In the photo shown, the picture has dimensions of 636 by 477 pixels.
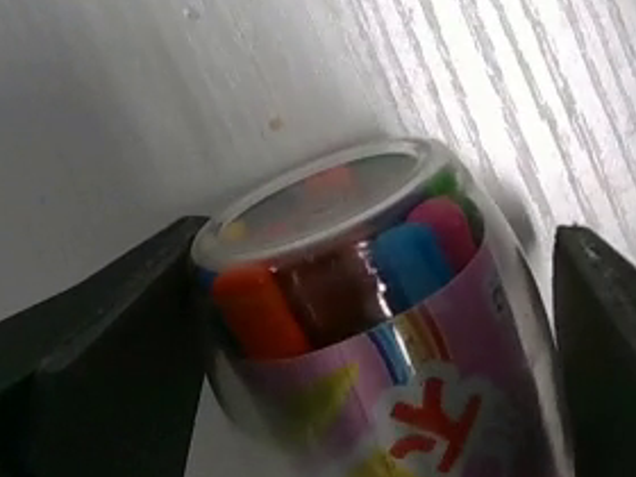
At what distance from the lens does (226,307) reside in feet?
0.409

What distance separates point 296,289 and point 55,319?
0.100 feet

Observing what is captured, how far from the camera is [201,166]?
0.502ft

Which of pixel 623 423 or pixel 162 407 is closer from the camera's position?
pixel 623 423

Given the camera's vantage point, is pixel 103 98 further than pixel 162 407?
Yes

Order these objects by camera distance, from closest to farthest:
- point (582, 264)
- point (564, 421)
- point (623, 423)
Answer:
point (623, 423)
point (582, 264)
point (564, 421)

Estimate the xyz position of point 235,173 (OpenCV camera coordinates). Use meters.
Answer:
(-0.014, -0.011, 0.154)

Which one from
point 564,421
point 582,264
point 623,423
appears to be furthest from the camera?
point 564,421

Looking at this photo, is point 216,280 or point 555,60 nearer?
point 216,280

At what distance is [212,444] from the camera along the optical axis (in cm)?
16.6

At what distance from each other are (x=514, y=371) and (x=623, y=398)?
0.127ft

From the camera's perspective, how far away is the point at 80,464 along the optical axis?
0.091 meters

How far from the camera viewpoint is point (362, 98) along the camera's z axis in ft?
0.498

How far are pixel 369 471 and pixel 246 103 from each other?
0.063 metres

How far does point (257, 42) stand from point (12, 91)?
4.0cm

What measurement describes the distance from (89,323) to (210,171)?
0.184 feet

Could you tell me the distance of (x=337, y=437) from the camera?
124mm

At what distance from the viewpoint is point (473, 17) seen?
0.150m

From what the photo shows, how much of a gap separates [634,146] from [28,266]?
108 mm

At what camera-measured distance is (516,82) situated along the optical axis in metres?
0.153

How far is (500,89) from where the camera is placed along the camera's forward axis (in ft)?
0.502

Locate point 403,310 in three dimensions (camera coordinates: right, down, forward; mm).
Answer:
(11, 9, 118)

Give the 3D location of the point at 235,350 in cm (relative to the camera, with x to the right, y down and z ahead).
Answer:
(-1.1, 1.5, 12.6)
